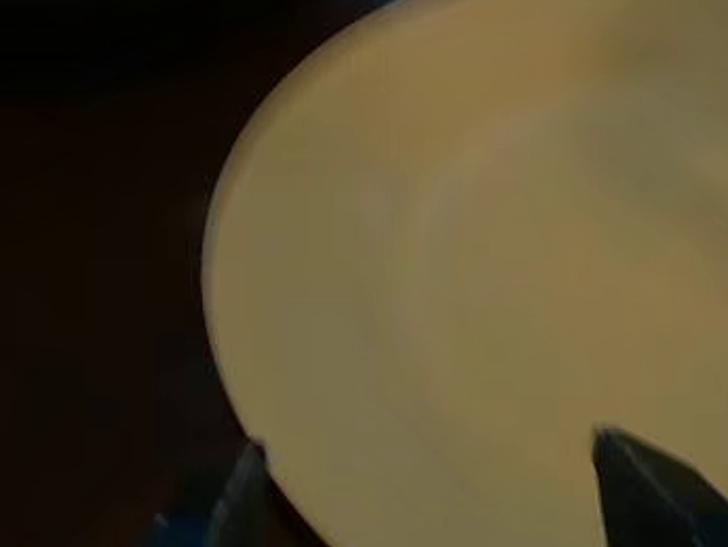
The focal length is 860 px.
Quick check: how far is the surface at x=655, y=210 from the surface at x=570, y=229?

About 0.8 in

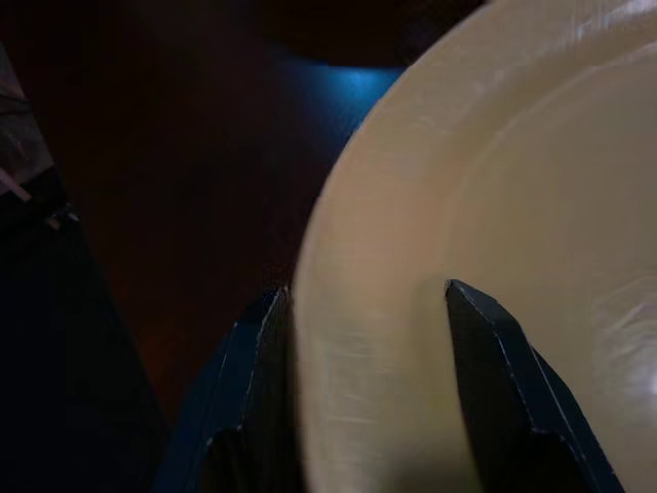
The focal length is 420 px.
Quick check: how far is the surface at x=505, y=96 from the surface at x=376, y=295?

About 2.7 in

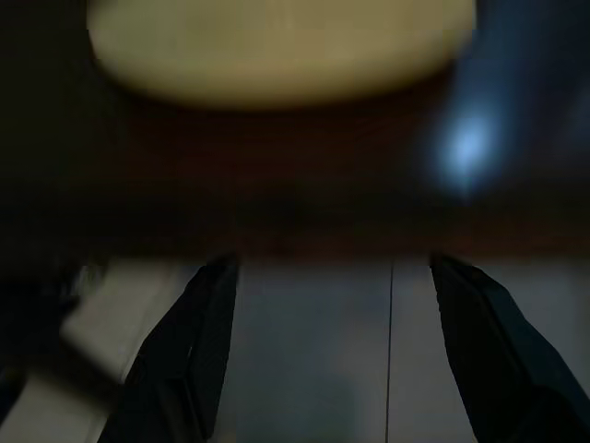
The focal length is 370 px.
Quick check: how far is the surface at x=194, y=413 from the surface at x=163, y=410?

About 0.3 in

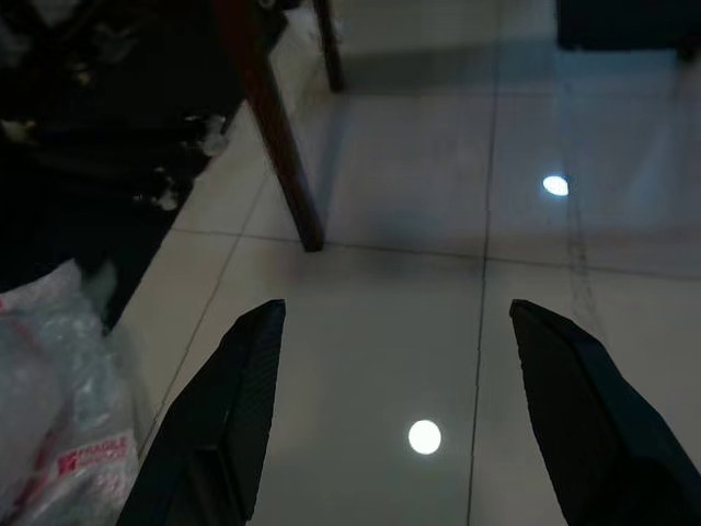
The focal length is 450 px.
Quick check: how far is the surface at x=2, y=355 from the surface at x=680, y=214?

About 46.8 in

